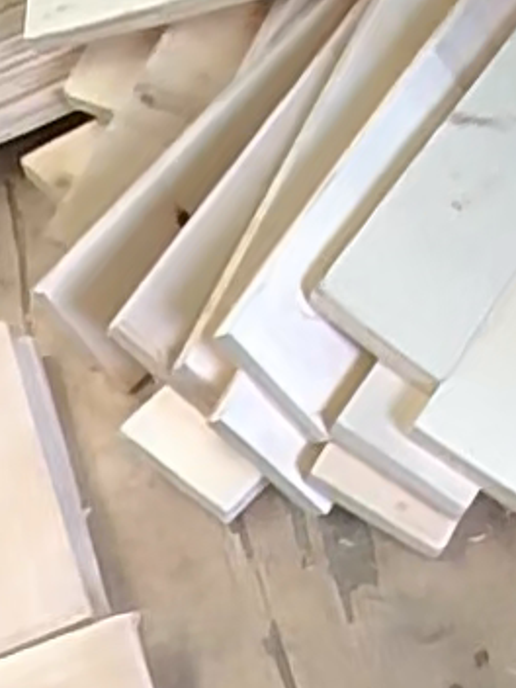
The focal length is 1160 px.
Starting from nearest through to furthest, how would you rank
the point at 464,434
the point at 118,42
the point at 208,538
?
the point at 464,434 → the point at 208,538 → the point at 118,42

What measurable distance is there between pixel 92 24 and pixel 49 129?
69mm

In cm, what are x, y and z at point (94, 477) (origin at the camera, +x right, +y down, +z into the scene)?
(-8.3, 6.9, 59.6)

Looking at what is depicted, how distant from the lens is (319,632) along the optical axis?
507mm

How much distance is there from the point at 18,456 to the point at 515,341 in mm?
242

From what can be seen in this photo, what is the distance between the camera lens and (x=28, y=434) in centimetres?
57.5

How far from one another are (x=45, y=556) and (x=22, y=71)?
329 mm

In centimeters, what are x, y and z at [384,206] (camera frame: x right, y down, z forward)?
(5.9, -6.3, 54.4)

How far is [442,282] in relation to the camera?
53.3cm

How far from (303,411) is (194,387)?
2.11 inches

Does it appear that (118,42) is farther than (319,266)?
Yes

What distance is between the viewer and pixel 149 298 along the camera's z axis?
55.3 cm

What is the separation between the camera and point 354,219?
54.1cm

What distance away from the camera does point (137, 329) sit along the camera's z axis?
1.799 feet

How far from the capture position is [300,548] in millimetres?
541

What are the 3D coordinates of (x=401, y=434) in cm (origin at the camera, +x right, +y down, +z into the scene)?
(6.3, 4.0, 50.7)

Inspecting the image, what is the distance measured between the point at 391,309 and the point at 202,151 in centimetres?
15.2

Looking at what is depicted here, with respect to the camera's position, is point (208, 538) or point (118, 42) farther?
point (118, 42)

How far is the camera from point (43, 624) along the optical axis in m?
0.505

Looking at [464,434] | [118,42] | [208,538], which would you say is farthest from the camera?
[118,42]

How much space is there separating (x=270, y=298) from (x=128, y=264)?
0.109 m

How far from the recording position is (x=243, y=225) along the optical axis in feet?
1.886

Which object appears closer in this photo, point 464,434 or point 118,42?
point 464,434
